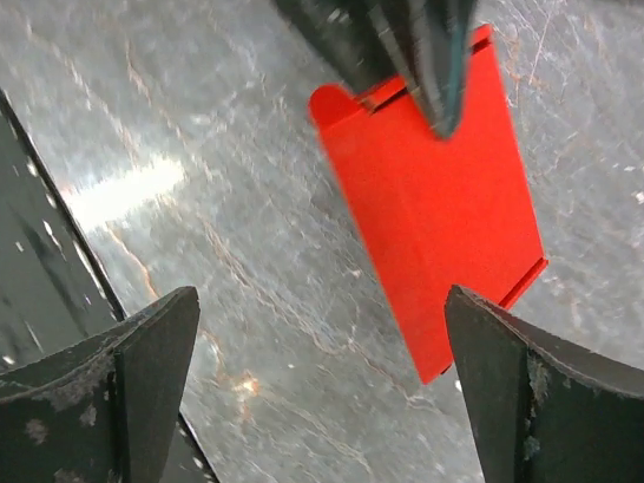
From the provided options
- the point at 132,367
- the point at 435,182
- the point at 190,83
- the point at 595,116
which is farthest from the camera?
the point at 595,116

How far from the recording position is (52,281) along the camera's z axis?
0.235 meters

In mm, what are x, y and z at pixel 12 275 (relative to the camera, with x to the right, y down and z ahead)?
(-155, 17, 231)

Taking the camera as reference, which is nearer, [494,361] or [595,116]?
[494,361]

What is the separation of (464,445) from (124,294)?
22.1cm

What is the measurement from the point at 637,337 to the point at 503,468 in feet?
0.955

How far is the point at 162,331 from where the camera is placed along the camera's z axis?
11.9 cm

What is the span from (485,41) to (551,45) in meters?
0.172

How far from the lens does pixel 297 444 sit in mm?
260

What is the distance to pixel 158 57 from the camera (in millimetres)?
261

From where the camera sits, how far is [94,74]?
251 mm

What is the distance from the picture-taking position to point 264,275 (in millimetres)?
264

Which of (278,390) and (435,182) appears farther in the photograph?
(278,390)

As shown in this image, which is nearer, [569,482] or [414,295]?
[569,482]

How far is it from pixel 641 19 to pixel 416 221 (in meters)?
0.318

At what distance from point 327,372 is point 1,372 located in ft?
0.542

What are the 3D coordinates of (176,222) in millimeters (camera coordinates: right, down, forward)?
(-80, -10, 255)

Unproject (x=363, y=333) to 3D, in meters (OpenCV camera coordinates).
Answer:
(0.025, 0.055, 0.276)

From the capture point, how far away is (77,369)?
85 millimetres

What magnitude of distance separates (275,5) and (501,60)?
19.9 centimetres

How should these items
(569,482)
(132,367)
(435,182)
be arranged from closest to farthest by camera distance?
(569,482), (132,367), (435,182)

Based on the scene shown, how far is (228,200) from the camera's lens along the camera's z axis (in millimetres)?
263

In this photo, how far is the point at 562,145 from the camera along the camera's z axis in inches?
12.85
